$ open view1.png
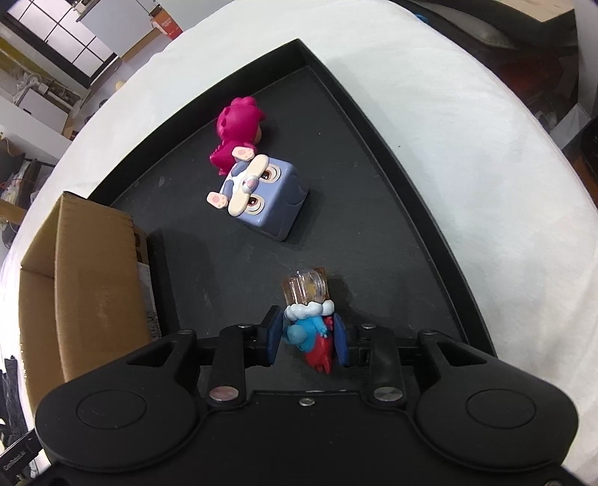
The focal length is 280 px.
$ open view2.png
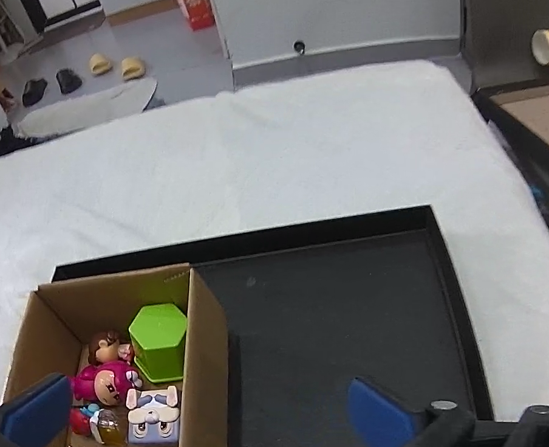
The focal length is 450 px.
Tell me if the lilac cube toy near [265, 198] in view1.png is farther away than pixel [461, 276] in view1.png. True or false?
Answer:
true
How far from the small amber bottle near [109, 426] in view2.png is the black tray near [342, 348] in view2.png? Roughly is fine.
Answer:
20cm
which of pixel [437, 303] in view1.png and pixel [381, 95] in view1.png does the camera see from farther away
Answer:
pixel [381, 95] in view1.png
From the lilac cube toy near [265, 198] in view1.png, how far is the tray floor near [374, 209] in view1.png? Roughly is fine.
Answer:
7cm
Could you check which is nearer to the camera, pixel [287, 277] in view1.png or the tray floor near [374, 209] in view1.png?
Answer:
pixel [287, 277] in view1.png
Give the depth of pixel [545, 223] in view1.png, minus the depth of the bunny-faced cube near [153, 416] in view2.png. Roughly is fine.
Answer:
-18cm
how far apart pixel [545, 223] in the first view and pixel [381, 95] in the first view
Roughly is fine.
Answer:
15cm
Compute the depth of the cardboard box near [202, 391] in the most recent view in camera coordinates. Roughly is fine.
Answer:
28cm
